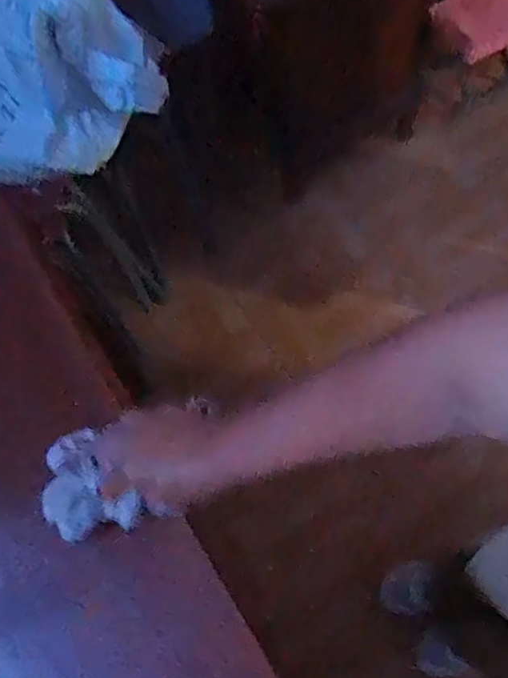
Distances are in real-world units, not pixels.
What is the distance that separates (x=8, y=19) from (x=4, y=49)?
0.127ft

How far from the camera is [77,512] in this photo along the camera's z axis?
468 millimetres

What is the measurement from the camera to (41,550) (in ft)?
1.98

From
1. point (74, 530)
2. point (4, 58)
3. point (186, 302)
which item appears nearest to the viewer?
point (74, 530)

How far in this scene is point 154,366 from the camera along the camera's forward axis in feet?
4.58

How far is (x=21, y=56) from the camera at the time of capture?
87.4 cm

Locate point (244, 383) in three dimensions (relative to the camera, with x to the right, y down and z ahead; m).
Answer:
(-0.020, 0.133, 1.453)

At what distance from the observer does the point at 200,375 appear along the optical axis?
144.2 centimetres

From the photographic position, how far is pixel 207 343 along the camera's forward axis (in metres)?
1.40

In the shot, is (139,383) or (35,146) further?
(139,383)

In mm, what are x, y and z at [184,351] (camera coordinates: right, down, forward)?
(-174, 44, 1422)

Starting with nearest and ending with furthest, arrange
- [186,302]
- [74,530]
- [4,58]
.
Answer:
[74,530], [4,58], [186,302]

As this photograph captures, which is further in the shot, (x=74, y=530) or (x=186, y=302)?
(x=186, y=302)

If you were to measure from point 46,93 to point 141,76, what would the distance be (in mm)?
149

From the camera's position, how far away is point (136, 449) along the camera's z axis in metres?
0.42

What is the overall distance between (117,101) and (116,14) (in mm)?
113

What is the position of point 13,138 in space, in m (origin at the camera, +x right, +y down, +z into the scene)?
(-0.369, -0.303, 0.928)

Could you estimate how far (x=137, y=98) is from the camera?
34.60 inches

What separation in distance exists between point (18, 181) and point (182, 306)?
0.48 metres

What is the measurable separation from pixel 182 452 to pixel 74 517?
125mm

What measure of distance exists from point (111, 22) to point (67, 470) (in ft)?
2.24

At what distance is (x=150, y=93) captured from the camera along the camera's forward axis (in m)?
0.88

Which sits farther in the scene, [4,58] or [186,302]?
[186,302]
